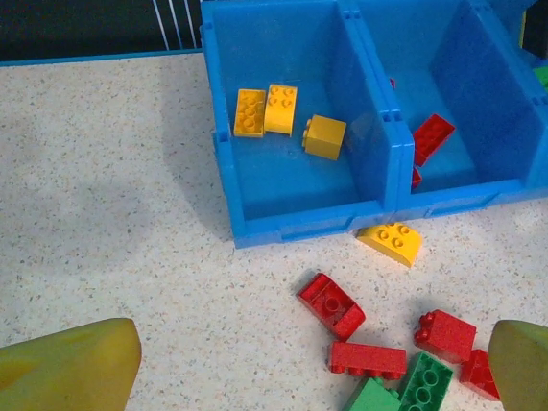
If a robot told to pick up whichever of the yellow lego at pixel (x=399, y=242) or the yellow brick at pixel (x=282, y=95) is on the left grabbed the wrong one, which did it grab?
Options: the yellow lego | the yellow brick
the yellow lego
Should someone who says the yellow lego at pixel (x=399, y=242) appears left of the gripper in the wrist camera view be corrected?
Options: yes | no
yes
